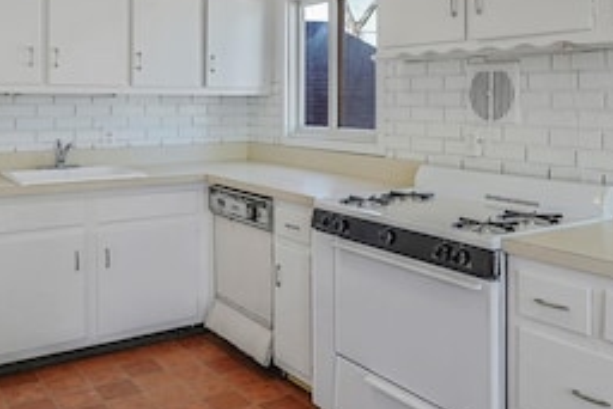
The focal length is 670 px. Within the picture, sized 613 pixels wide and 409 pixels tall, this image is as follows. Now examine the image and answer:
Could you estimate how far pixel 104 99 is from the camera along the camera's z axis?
3854 mm

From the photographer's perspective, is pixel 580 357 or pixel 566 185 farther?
pixel 566 185

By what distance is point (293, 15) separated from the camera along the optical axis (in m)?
4.08

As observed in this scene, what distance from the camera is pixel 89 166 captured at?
3.81 meters

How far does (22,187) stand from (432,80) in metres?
1.96

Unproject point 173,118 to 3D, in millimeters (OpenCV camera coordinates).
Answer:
(-845, -561, 4170)

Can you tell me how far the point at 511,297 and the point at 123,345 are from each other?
2.21 meters

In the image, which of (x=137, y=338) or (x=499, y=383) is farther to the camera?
(x=137, y=338)

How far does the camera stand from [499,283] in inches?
81.5

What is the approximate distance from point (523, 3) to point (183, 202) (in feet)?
6.70

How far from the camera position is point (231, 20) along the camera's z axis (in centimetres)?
395

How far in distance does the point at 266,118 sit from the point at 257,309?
4.64ft

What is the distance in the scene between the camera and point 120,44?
3578 mm

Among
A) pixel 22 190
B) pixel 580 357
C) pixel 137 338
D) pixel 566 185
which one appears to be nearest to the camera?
pixel 580 357

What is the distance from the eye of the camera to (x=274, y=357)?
325 centimetres

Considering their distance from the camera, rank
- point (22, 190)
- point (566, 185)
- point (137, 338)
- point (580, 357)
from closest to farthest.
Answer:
point (580, 357) → point (566, 185) → point (22, 190) → point (137, 338)

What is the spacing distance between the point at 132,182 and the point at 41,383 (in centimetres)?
99

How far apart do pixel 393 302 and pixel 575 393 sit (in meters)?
0.66

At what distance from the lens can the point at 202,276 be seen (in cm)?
370

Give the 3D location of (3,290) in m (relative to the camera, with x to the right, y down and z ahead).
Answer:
(-1.39, 0.37, 3.13)

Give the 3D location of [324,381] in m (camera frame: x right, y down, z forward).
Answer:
(0.06, 0.68, 2.84)

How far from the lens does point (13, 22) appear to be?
3.23 metres

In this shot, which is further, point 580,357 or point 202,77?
point 202,77
